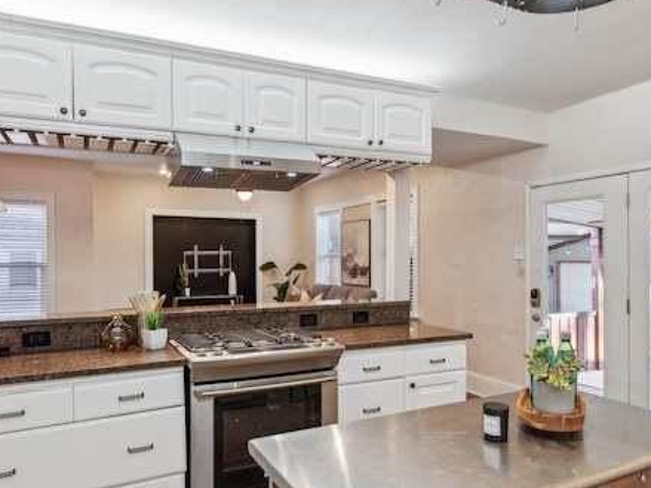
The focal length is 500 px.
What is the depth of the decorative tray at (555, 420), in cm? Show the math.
Opposite edges: (515, 408), (586, 416)
Physical span ~ 21.7 cm
Span in pixels = sqrt((586 - 515)**2 + (416 - 408)**2) = 71 px
Distance from the camera = focal length * physical span / span in pixels = 500 * 21.7 / 71 = 152.8 cm
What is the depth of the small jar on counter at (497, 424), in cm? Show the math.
Opposite edges: (495, 401), (495, 442)
Physical span ~ 12.5 cm
Span in pixels = 442 - 401 = 41 px
Distance from the camera = focal length * physical span / span in pixels = 500 * 12.5 / 41 = 152.4 cm
